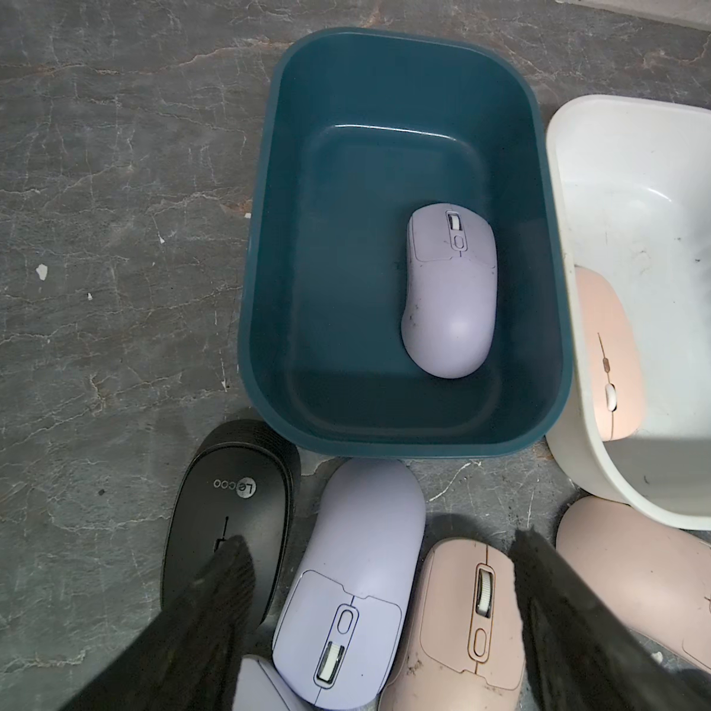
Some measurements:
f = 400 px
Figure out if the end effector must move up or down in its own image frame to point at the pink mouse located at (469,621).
down

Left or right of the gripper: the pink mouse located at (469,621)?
right

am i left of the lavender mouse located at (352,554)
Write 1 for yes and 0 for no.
0

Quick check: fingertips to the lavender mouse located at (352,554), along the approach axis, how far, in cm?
about 7 cm

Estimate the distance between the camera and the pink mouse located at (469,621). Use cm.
about 19 cm

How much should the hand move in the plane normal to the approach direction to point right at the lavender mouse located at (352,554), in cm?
left: 2 cm and down: 9 cm

